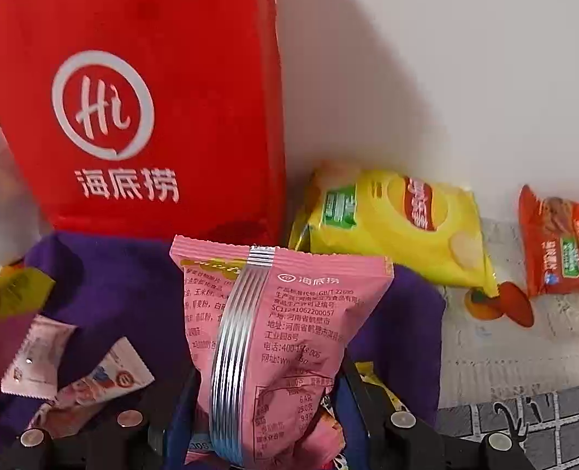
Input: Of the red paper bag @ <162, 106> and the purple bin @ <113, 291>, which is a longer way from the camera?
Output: I think the purple bin.
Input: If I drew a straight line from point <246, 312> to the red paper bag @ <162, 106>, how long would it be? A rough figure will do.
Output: roughly 6 inches
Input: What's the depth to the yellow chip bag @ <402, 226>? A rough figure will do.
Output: I'd say 11 inches.
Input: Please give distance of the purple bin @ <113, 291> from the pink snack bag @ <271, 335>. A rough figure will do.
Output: That's roughly 9 inches.
